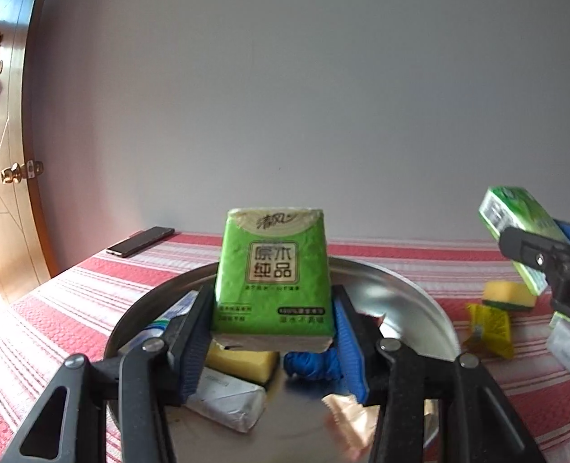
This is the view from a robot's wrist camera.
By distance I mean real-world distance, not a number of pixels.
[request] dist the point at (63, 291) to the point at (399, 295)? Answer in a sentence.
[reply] Measured point to point, the point at (63, 291) and the point at (399, 295) are 46.6 cm apart.
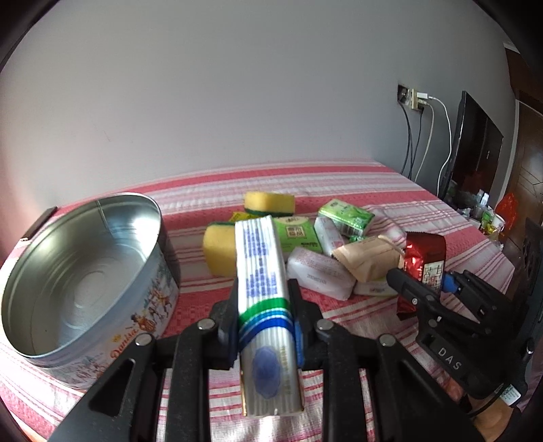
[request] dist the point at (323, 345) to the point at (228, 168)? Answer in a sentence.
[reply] Measured point to point, the point at (323, 345) and the point at (228, 168) are 47.5 cm apart.
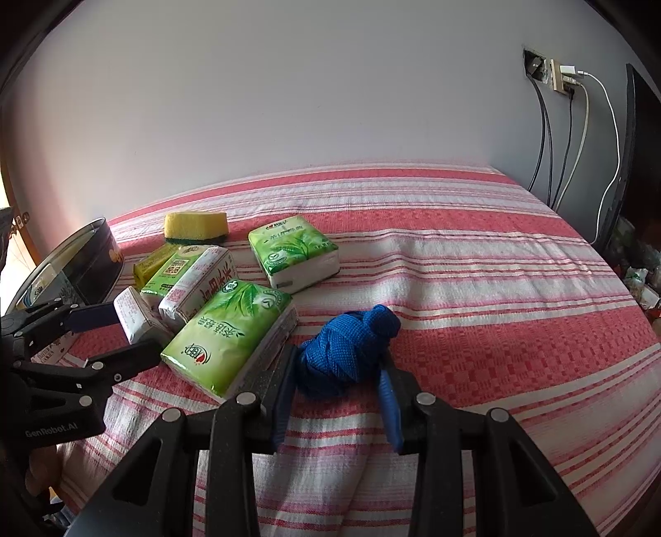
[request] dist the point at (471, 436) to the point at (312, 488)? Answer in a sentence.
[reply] Measured point to point, the point at (471, 436) and the point at (312, 488) are 8.3 cm apart.
